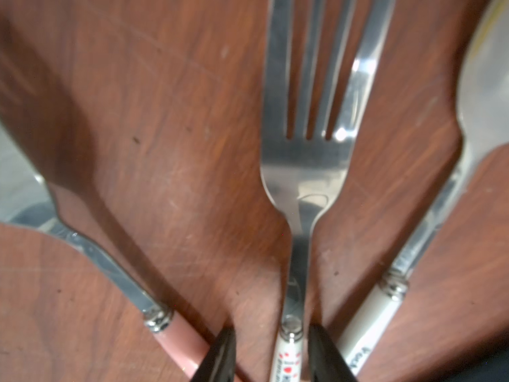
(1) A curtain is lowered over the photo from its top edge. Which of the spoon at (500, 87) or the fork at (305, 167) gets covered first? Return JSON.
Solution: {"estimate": "the spoon"}
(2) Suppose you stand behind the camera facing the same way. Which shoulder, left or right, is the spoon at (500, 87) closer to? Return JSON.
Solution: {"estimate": "right"}
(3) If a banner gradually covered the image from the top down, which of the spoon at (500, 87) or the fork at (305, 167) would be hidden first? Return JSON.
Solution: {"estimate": "the spoon"}
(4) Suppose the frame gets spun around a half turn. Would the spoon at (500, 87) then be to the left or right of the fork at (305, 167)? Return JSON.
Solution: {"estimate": "left"}
